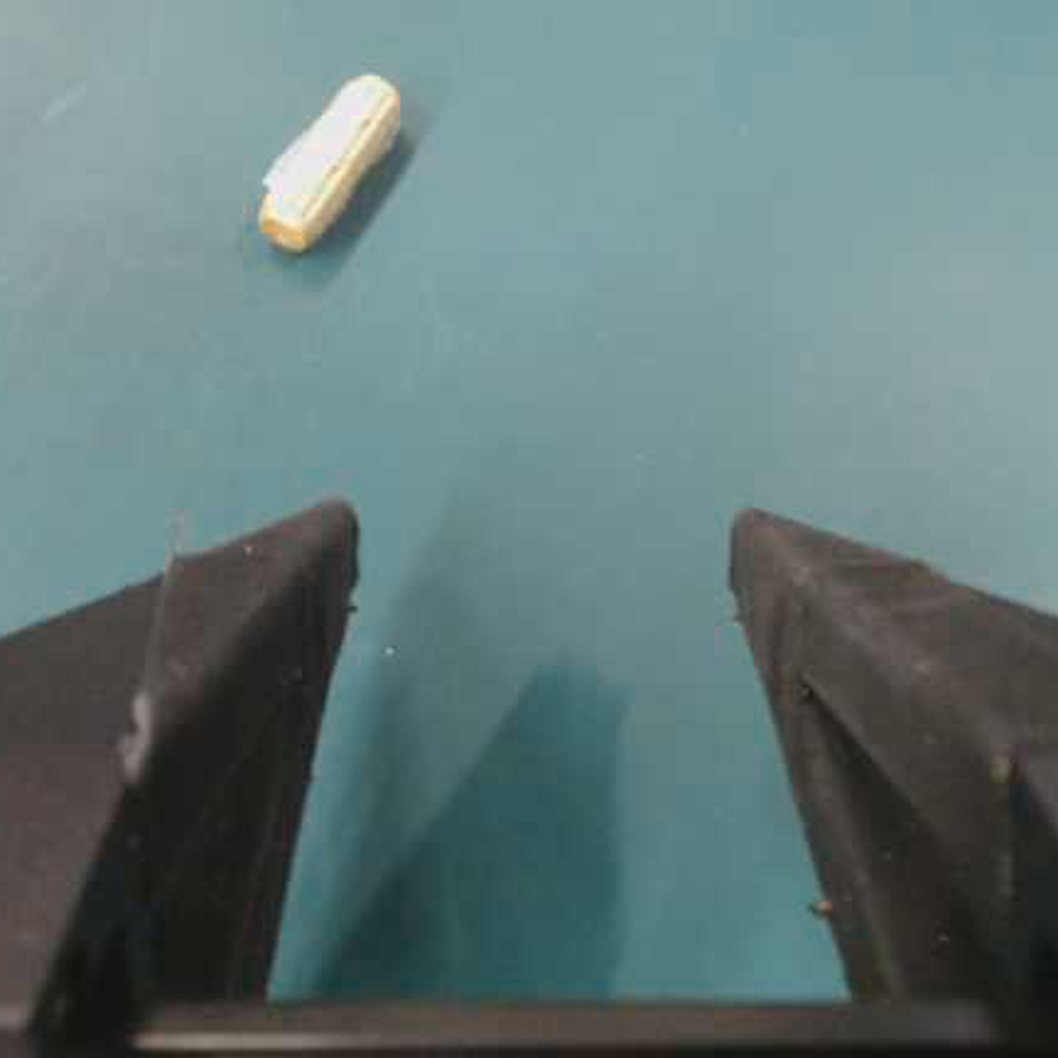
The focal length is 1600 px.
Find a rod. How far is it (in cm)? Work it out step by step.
Pixel: (335, 160)
Opposite edges: (267, 241), (389, 84)
Size in pixels = √((389 − 267)² + (241 − 84)²) = 199 px
Physical size ≈ 2.5 cm
Distance = focal length × physical size / size in pixels = 1600 × 2.5 / 199 = 20.1 cm
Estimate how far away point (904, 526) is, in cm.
19.5
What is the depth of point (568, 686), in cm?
18.0
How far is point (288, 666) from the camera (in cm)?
13.4
